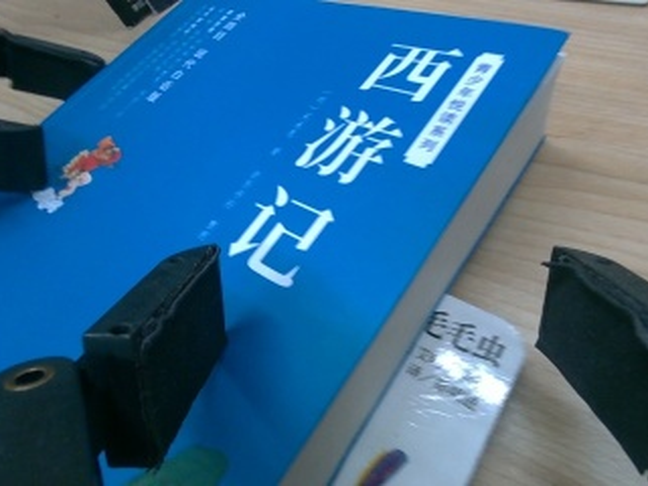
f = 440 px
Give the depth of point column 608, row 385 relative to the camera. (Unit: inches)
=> About 2.6 in.
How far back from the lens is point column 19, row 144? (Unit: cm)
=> About 14.3 cm.
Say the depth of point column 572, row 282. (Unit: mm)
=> About 74 mm.
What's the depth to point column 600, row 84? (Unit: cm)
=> About 16.1 cm.
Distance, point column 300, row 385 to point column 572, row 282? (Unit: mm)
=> About 52 mm.
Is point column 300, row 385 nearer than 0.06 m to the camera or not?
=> No.
